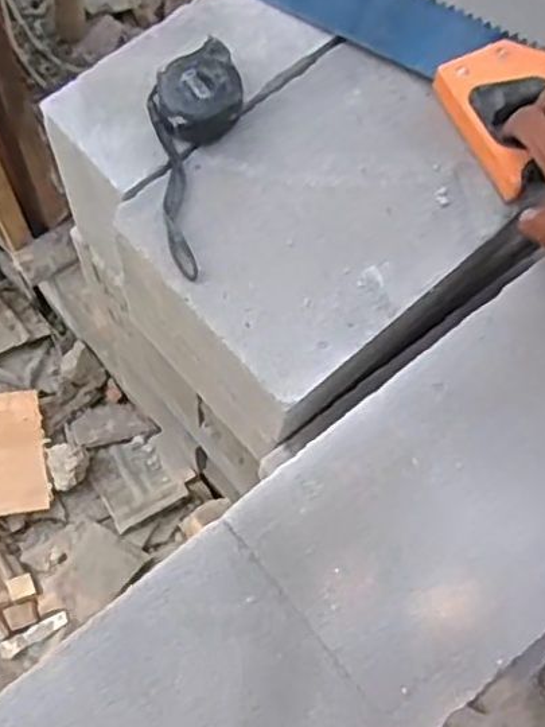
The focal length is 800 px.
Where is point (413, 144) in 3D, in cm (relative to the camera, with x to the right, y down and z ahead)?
(10.9, -16.6, 63.6)

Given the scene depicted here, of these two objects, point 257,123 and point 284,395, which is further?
point 257,123

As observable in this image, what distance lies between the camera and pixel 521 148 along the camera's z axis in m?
0.597

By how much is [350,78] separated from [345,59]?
0.051 feet

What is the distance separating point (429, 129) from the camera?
64.0 cm

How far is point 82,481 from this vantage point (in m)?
1.499

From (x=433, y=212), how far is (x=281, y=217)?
0.115 m

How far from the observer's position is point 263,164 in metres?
0.621

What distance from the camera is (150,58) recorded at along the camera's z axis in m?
0.623

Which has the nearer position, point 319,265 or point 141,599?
point 141,599

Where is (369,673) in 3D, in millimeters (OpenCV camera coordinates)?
(64, 204, 510)

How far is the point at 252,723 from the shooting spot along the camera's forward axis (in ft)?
1.629

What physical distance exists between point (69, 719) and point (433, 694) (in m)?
0.235

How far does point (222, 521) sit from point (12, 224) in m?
0.928

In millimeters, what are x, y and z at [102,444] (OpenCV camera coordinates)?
(-321, 156, 1514)

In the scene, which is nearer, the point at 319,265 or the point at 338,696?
the point at 338,696

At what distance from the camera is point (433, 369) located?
1.889 ft

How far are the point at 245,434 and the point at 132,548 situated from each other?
826 mm

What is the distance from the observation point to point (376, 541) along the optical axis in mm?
536

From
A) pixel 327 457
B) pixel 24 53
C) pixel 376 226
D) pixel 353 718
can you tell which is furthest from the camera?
pixel 24 53

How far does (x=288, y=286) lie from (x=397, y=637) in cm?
25.9

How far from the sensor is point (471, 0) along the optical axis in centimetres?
67.0

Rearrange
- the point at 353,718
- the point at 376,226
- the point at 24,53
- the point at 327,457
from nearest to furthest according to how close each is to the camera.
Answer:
the point at 353,718, the point at 327,457, the point at 376,226, the point at 24,53
